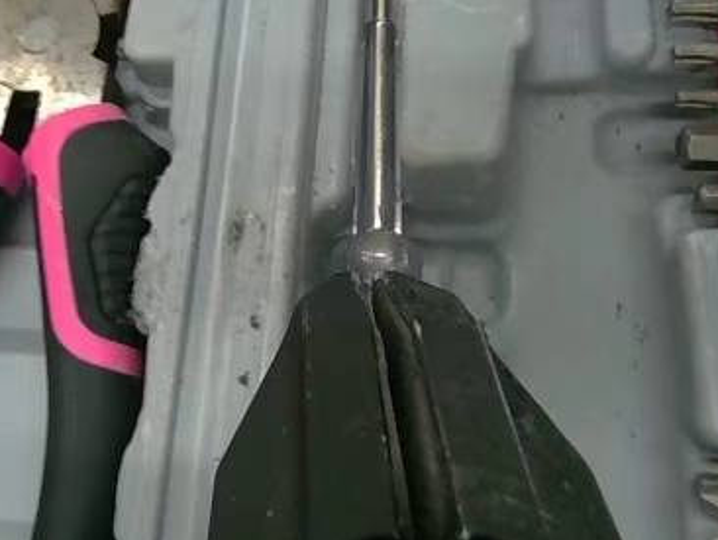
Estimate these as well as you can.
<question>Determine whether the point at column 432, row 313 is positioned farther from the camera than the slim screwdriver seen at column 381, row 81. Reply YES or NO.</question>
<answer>NO.</answer>
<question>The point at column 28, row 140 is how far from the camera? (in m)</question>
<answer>It's roughly 0.121m from the lens.</answer>
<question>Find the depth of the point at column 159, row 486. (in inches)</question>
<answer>About 3.9in from the camera.</answer>
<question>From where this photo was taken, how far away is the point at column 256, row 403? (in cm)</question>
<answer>Roughly 7.6cm.</answer>
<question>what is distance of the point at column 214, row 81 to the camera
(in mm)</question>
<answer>That's 114mm.</answer>
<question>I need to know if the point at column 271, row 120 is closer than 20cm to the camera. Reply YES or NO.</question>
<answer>YES.</answer>
